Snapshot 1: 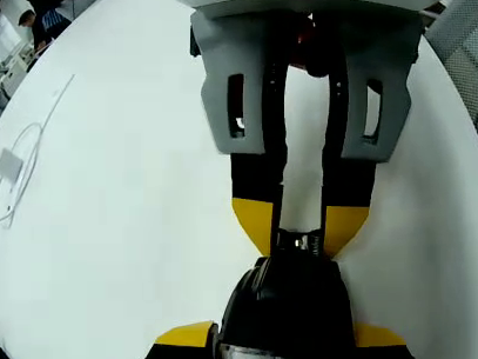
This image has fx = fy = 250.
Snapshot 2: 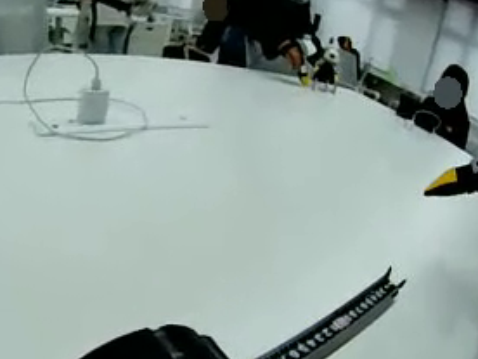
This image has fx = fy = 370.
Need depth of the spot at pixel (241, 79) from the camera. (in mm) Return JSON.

{"result_mm": 1210}

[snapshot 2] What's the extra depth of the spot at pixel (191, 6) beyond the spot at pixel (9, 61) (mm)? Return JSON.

{"result_mm": 4739}

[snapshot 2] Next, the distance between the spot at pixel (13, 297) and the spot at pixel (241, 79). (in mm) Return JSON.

{"result_mm": 1098}

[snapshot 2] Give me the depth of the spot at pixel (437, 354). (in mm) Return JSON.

{"result_mm": 290}

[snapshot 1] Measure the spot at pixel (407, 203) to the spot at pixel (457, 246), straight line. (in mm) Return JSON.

{"result_mm": 52}

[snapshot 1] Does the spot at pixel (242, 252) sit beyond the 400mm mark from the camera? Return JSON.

{"result": false}

